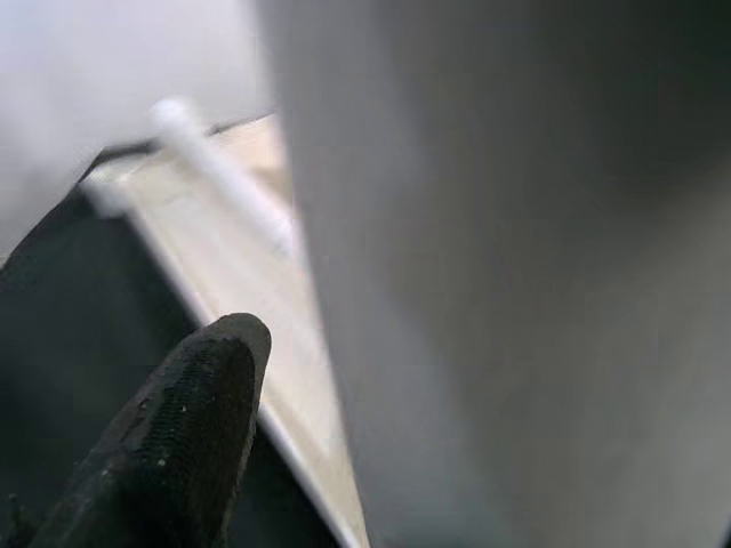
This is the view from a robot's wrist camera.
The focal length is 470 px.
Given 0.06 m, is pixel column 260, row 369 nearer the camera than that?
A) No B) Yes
A
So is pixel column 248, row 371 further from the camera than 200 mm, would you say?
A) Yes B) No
B
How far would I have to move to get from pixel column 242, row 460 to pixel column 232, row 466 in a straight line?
0.5 cm
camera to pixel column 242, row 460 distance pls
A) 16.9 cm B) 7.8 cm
B
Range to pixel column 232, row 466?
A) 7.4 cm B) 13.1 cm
A
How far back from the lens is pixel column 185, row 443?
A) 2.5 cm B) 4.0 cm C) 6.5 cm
C
